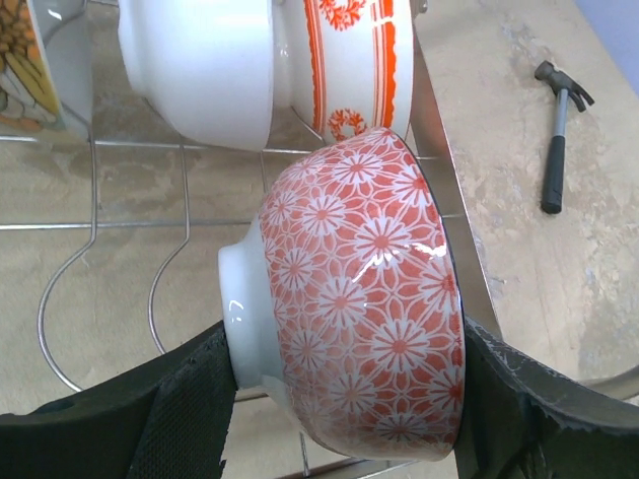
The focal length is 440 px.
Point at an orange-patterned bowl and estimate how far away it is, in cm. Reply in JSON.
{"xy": [341, 293], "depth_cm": 10.4}
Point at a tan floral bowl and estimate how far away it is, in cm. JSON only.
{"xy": [13, 43], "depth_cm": 12.7}
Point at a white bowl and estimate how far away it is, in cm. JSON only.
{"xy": [195, 43], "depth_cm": 15.5}
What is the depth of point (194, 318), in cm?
23.2
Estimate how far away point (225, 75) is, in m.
0.162
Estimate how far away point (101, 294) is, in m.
0.217
